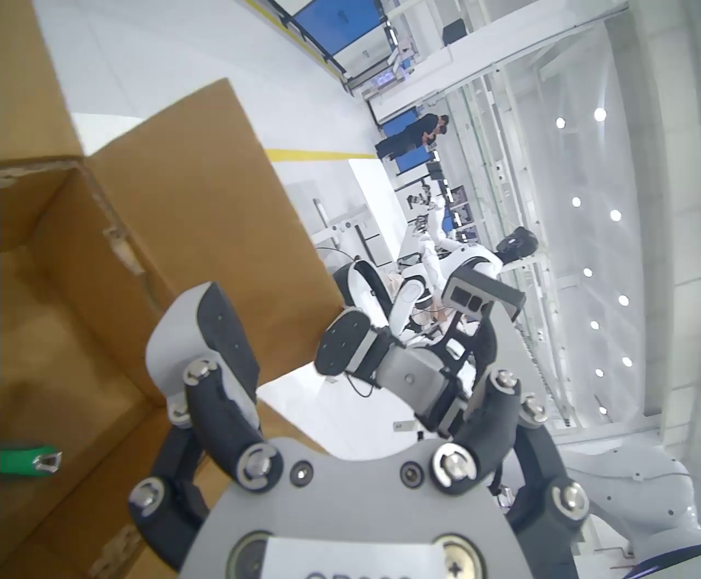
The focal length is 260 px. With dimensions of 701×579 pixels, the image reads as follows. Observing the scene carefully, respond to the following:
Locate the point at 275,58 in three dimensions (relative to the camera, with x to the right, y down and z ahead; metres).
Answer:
(-0.827, -2.306, 2.496)

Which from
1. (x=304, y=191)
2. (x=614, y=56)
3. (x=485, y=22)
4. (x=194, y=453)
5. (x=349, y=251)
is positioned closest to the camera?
(x=194, y=453)

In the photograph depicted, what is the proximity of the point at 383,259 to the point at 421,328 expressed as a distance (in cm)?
98.0

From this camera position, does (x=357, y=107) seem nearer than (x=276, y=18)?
No

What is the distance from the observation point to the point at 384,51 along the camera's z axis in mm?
4424

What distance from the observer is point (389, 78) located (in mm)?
4917

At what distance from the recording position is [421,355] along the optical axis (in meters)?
0.233

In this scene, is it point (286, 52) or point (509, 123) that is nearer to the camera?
point (286, 52)

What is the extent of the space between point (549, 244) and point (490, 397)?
7.036 metres

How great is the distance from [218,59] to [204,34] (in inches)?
6.68

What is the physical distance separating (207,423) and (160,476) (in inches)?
0.87

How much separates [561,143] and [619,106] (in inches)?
55.44

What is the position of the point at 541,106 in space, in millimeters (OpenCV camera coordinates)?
(3575, -3565, 4819)

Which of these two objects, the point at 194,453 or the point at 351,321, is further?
the point at 351,321

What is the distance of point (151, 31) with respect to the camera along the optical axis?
4.200 feet

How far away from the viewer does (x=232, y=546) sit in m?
0.046

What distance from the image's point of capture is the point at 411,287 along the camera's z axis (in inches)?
74.71

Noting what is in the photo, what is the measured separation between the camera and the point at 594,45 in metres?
3.467

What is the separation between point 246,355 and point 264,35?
3.505 metres

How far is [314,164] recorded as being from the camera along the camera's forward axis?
101.00 inches

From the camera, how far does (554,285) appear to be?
568.7 centimetres

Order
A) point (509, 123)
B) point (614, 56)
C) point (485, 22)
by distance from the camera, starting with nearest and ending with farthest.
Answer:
1. point (614, 56)
2. point (485, 22)
3. point (509, 123)

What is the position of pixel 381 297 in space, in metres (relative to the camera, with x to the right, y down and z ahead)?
(0.201, 0.068, 2.114)
